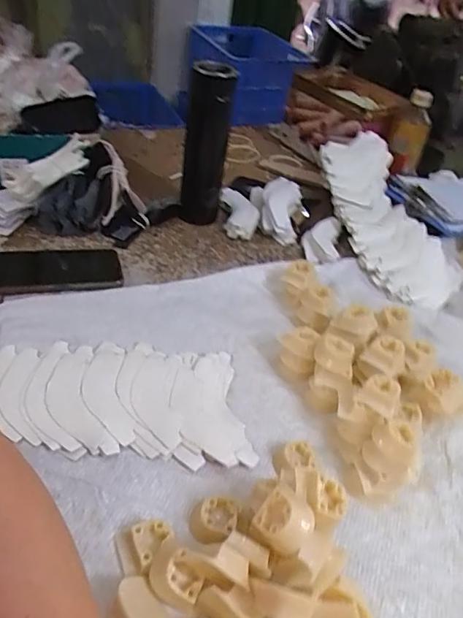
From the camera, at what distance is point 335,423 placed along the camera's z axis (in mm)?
483

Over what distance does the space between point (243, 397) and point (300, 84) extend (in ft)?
2.344

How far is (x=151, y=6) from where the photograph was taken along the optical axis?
2.132 meters

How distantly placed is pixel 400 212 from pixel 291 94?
1.200ft

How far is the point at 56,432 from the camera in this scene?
0.428 meters

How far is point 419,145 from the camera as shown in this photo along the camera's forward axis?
2.865 ft

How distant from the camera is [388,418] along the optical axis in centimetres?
43.4

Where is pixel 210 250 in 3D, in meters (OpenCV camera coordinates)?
(-0.031, -0.087, 0.705)

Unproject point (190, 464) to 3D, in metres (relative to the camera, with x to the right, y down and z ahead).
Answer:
(-0.036, 0.139, 0.428)

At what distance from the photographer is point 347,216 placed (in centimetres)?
75.8

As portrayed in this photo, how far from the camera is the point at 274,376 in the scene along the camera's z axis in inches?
20.81

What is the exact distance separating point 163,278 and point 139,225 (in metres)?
0.123

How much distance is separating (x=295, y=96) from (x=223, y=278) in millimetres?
514

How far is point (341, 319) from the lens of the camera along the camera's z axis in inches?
21.20

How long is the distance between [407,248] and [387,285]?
72 mm

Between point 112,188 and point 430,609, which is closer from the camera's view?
point 430,609

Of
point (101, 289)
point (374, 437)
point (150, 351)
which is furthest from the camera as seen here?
point (101, 289)

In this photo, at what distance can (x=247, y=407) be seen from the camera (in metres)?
0.490

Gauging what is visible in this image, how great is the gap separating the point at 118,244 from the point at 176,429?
12.77 inches

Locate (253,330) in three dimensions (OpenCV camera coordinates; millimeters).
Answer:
(26, 26, 581)

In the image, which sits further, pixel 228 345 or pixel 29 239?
pixel 29 239

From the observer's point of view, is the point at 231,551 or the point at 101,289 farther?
the point at 101,289

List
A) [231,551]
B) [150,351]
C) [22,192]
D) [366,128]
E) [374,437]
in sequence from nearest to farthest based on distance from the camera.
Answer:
[231,551] → [374,437] → [150,351] → [22,192] → [366,128]
